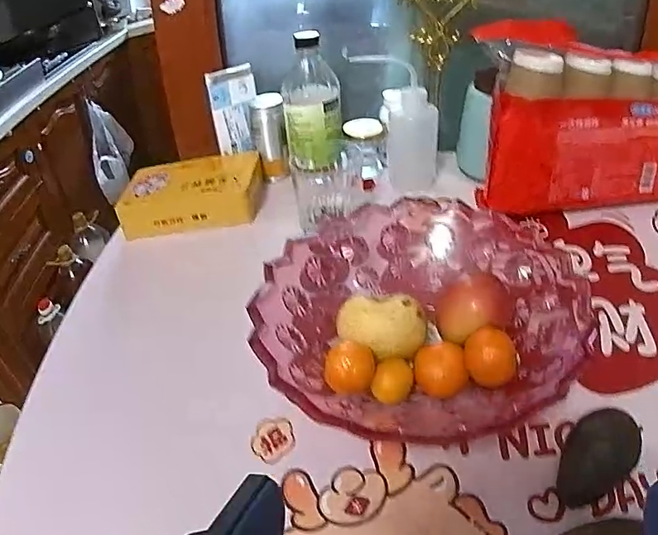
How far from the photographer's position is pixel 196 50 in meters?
0.657

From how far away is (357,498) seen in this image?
337 mm

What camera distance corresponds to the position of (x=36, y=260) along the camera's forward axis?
1411 millimetres

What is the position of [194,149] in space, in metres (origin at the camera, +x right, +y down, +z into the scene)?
(-0.209, -0.180, 0.746)

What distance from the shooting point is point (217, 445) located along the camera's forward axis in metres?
0.387

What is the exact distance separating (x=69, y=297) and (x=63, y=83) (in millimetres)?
726

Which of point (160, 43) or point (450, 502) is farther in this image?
point (160, 43)

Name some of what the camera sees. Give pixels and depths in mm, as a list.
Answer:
- table [147,365]: 464 mm

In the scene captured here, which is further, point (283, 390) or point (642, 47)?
point (642, 47)

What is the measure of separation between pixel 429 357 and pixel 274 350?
0.118 m

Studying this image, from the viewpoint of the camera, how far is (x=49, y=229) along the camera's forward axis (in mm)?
1487

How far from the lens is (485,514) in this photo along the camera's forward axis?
1.023 ft

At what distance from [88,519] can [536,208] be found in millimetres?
567

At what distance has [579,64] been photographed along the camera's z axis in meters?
0.484

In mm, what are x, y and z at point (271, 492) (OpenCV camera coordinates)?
(-15, 49, 105)

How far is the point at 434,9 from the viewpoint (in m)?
0.627

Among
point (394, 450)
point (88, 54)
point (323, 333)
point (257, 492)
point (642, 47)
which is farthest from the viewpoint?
point (88, 54)

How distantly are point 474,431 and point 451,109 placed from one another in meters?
0.543
